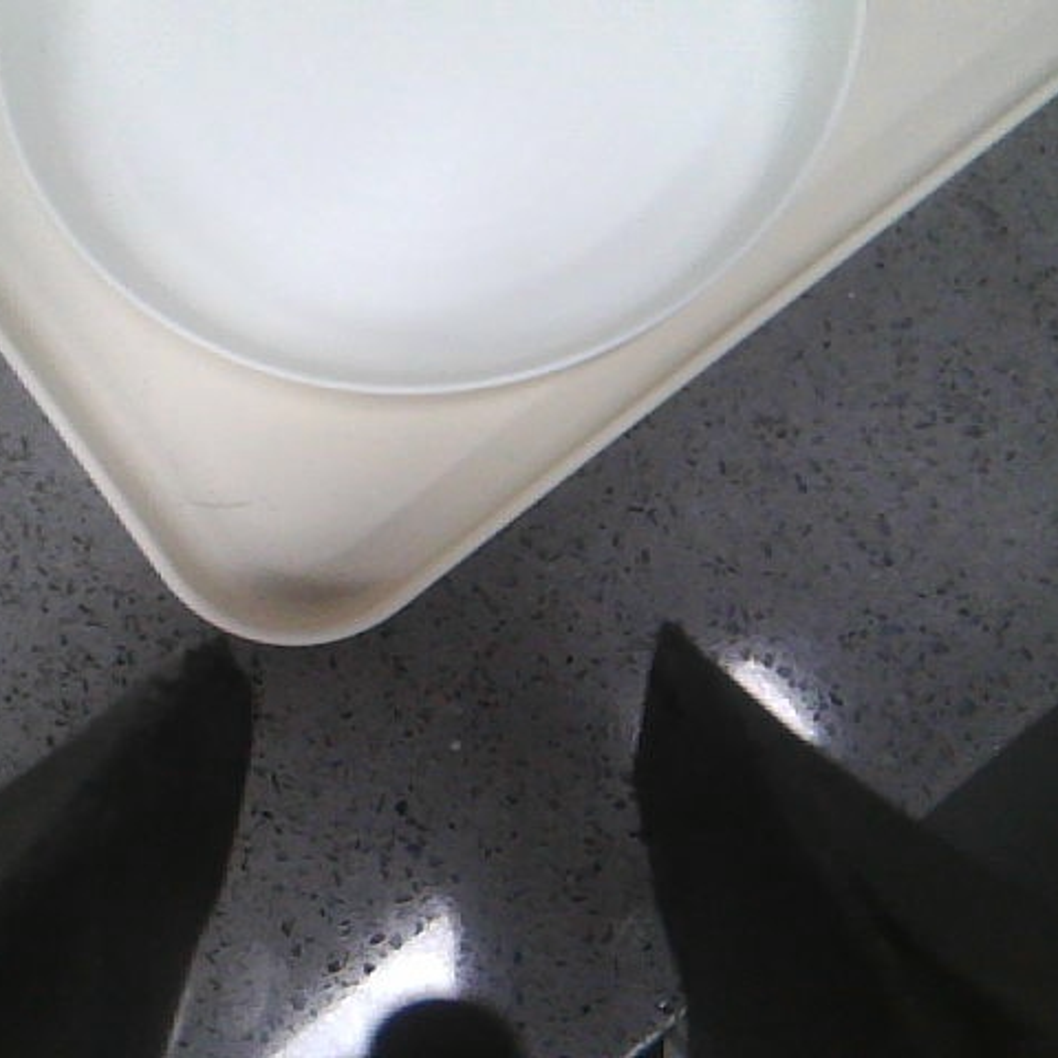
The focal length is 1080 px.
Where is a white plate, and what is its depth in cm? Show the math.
Location: (386, 197)
Opposite edges: (42, 196), (787, 196)
Size in pixels = 787 − 42 = 745 px
Real size ≈ 15.9 cm
Distance = focal length × real size ÷ size in pixels = 1080 × 15.9 ÷ 745 = 23.0 cm
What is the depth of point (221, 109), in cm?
25.1
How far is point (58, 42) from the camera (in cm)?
25.0
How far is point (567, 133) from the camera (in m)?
0.242
